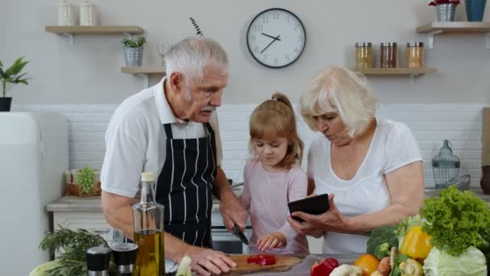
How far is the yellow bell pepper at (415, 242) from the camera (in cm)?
151.2
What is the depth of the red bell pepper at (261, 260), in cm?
191.9
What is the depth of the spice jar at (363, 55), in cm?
419.5
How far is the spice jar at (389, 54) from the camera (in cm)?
421.1
